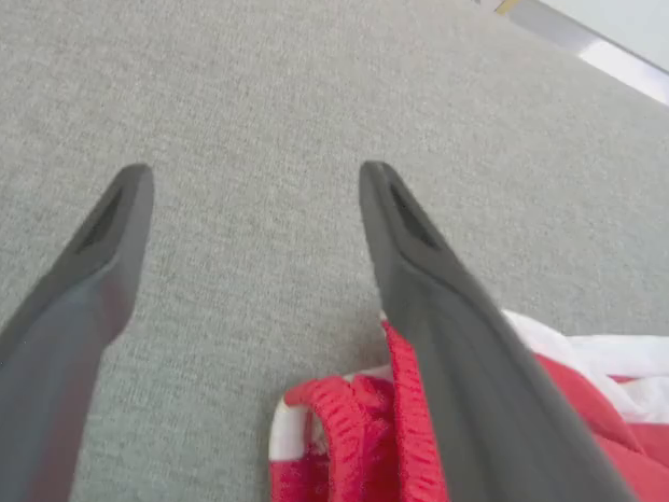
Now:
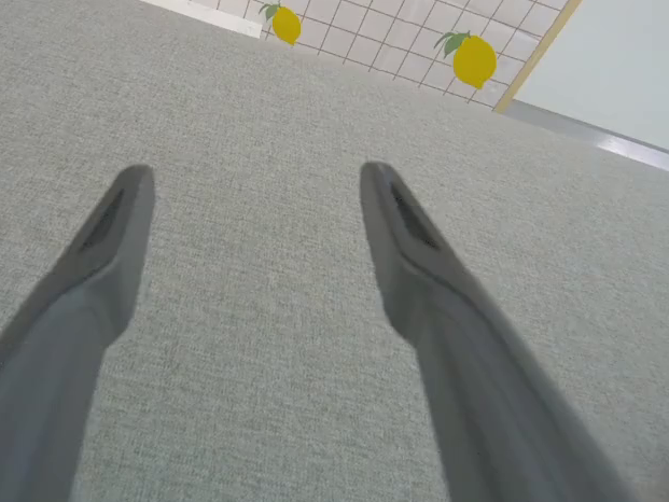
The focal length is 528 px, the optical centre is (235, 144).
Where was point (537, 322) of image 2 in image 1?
[513, 255]
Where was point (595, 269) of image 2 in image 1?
[577, 206]
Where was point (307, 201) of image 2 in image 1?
[314, 112]
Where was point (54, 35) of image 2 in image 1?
out of view
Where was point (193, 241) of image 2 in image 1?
[195, 147]
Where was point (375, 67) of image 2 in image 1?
out of view
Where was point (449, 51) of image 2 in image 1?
out of view
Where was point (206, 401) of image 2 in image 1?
[198, 310]
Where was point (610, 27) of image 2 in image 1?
out of view
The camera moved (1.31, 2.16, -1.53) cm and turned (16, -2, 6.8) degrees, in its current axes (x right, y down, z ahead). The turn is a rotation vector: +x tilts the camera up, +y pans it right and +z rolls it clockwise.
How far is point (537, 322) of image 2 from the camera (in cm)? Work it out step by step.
Same point in image 1: (513, 255)
Lens distortion: small
Without the rotation = (513, 255) rotated by (-16, 2, -6.8) degrees = (588, 386)
Shift in y = 386 - 322 = 64 px
Pixels from centre = 386 - 144 = 242 px
Depth = (focal length · move down - pixels from centre · move ahead) / shift = (528 · 2.16 - 242 · (-1.53)) / 64 = (1140.48 - (-370.26)) / 64 = 1510.74 / 64 = 23.6 cm
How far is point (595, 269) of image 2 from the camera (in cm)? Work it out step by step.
Same point in image 1: (577, 206)
Lens distortion: too large to triangulate
Depth by eye ≈ 28.7 cm
